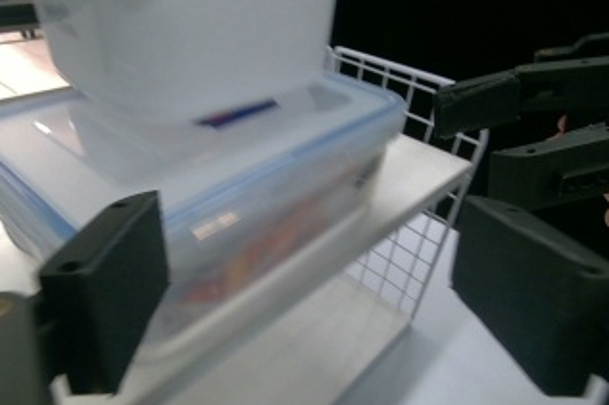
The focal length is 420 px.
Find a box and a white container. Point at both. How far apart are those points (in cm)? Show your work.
Box: at (260, 171), depth ≈ 16.1 cm
White container: at (175, 60), depth ≈ 15.3 cm
Gap across the image ≈ 5.1 cm
Depth gap = 16.1 - 15.3 = 0.8 cm
Total distance = √(gap across the image² + depth gap²) = √(5.1² + 0.8²) = 5.2 cm
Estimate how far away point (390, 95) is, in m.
0.234
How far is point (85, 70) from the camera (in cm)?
17.1
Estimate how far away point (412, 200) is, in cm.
27.2
